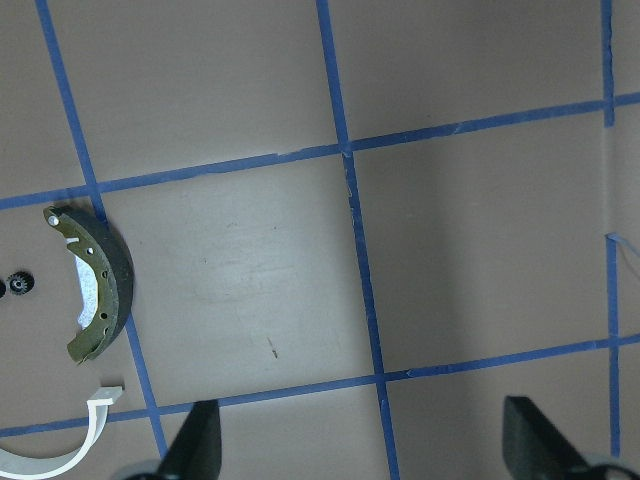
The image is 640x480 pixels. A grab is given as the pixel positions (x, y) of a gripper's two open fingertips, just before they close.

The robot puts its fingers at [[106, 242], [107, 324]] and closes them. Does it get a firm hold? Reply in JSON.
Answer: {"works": false, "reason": "too_narrow"}

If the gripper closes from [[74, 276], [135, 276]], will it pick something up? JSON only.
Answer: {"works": true}

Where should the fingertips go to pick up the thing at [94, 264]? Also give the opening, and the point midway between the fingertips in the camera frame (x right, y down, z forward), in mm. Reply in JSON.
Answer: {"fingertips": [[71, 283], [140, 281]], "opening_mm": 67, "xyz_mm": [-210, 39, 450]}

